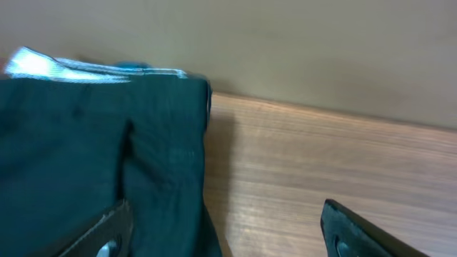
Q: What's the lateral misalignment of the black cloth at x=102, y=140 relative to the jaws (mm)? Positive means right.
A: -106
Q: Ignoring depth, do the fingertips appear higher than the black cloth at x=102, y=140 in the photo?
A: no
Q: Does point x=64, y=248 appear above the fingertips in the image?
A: no
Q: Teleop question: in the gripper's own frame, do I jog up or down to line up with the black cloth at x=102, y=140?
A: down
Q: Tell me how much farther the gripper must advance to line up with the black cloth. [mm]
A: 99
